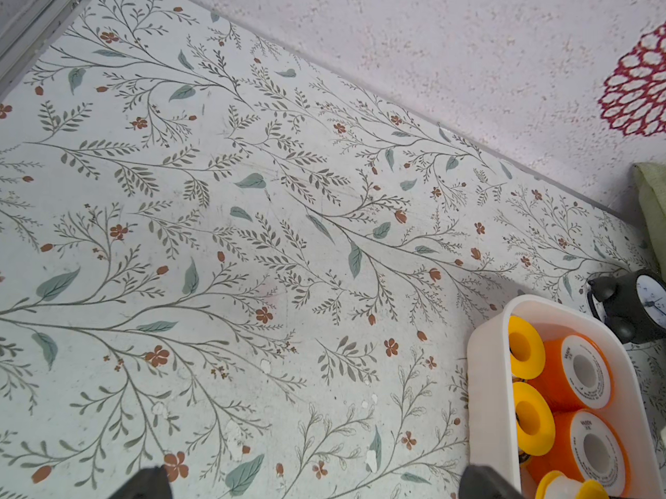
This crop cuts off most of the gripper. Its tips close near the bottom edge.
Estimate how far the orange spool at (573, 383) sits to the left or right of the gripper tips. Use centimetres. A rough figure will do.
23 centimetres right
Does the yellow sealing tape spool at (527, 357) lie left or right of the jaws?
right
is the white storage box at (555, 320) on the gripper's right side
yep
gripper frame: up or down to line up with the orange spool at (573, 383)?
down
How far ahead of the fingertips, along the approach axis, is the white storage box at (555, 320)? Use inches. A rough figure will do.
about 10 inches
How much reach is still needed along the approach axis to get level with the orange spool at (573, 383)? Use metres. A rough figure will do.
about 0.19 metres
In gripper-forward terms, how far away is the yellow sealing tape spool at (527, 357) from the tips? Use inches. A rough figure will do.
about 8 inches
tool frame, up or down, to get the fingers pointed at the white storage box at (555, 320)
down
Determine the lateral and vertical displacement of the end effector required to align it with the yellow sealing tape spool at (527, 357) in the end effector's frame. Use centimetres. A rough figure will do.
19 centimetres right; 12 centimetres down
